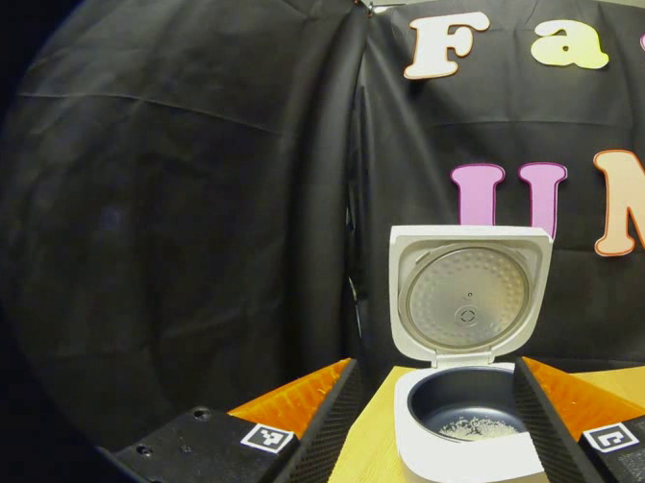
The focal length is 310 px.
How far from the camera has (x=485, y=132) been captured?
72.0 centimetres

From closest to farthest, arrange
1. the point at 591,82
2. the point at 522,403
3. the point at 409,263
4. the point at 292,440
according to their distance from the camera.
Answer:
the point at 292,440
the point at 522,403
the point at 409,263
the point at 591,82

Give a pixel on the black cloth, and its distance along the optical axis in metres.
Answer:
(209, 193), 0.499 metres

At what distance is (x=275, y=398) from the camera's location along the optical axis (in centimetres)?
11.2

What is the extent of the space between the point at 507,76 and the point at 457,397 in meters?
0.95

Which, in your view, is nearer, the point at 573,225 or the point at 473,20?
the point at 573,225

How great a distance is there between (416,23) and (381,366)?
53.70 inches

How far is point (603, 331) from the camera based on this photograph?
1.762 feet

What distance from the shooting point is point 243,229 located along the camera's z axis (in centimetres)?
57.2

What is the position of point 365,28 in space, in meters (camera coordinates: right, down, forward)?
(0.074, -0.925, 0.924)

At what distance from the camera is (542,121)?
61.2 cm

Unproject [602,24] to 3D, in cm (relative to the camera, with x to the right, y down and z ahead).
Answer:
(79.8, -83.7, 42.8)

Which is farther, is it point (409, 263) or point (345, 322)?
point (345, 322)

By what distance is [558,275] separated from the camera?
0.62 m

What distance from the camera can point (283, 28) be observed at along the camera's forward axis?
576mm

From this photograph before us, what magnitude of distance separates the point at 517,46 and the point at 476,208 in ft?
2.07

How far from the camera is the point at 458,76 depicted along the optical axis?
76.1 centimetres

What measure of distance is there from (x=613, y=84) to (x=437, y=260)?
2.727 feet
